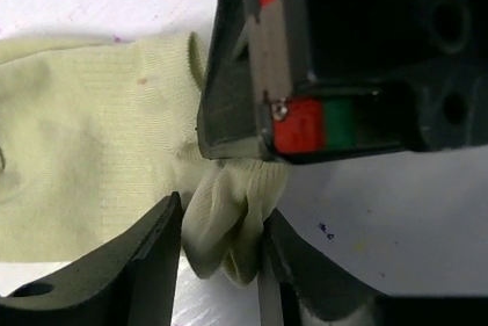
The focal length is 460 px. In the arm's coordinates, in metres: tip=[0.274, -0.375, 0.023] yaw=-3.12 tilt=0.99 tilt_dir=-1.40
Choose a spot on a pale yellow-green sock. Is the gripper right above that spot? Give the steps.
Pale yellow-green sock: at (43, 144)
Spot straight below the gripper: (217, 207)
Offset right in the image ≈ -0.065 m
Offset up in the image ≈ 0.021 m
Image right, in the arm's axes = (cos(yaw), sin(yaw)) = (cos(-3.12), sin(-3.12)) = (-1.000, -0.022)
Image up, in the arm's axes = (-sin(yaw), cos(yaw)) = (0.022, -1.000)
Move = offset right × image right + offset up × image up = -0.065 × (-1.000, -0.022) + 0.021 × (0.022, -1.000) = (0.065, -0.020) m
Target = tip + move = (0.274, -0.375) + (0.065, -0.020) = (0.339, -0.395) m
Length of the move = √(0.065² + (-0.020)²) = 0.068 m
Lined up (within 0.02 m)? 0.068 ≥ 0.02, so no
